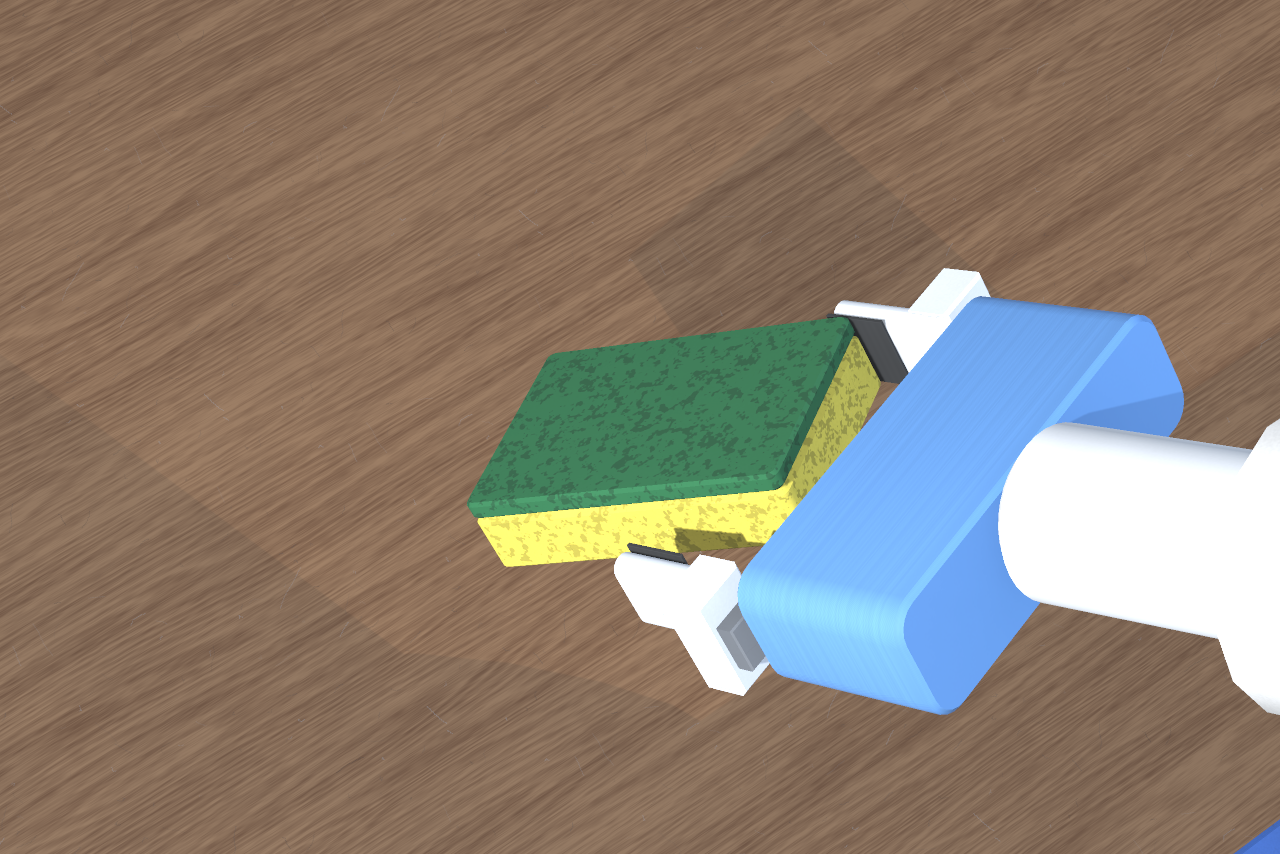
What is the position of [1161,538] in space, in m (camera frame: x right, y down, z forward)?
(0.125, 0.027, 0.761)

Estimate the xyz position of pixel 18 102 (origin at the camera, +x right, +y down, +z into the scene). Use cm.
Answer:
(-41.0, -21.4, 209.6)

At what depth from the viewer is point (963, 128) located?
7.251ft

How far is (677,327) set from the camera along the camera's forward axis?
2.114 meters

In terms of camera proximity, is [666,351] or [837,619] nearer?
[837,619]

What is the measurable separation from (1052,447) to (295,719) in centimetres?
122.6

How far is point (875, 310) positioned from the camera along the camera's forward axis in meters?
0.900

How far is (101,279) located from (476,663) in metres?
0.351

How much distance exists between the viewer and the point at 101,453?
2012 millimetres

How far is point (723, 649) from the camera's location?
83.0cm

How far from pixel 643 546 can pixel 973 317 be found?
0.358ft

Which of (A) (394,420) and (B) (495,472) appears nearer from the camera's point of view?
(B) (495,472)

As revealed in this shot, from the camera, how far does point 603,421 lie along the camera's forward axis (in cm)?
91.4

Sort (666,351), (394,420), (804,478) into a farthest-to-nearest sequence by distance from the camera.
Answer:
1. (394,420)
2. (666,351)
3. (804,478)

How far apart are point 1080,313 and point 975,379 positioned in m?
0.033

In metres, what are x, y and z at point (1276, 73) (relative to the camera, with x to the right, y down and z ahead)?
(0.455, -0.253, 2.271)

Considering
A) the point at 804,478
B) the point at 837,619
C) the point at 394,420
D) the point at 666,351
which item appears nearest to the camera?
the point at 837,619

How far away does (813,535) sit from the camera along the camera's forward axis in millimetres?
818

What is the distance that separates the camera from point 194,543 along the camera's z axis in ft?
6.560

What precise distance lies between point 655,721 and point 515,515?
1.109 m

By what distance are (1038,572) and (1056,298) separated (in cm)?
139.6

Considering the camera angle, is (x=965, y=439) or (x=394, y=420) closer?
(x=965, y=439)

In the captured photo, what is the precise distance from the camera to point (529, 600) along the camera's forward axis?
6.636 feet
